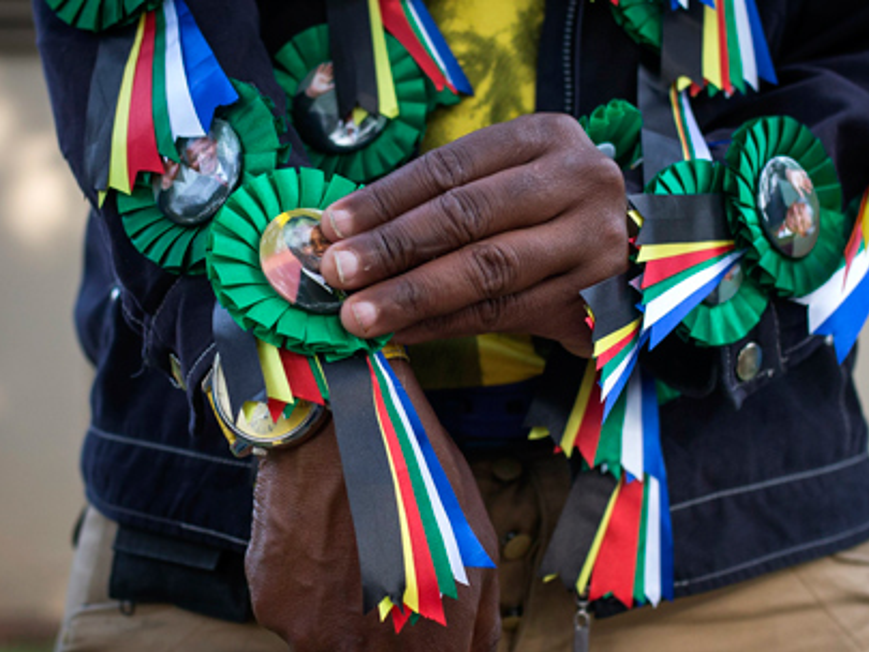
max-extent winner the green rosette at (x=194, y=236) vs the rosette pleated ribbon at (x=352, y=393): The rosette pleated ribbon
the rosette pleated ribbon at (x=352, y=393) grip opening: 6.3 centimeters
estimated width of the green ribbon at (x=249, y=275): 7.0 centimeters
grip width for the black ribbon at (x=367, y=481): 1.8 centimeters
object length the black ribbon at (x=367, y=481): 9.2 centimeters
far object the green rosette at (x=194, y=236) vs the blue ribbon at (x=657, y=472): The blue ribbon
